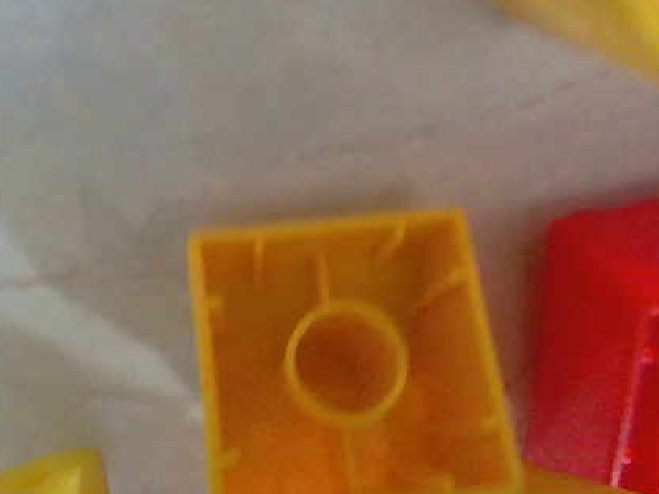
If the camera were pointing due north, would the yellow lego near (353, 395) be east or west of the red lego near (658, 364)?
West
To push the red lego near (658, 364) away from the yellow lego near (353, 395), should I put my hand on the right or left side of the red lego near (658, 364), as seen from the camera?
Left
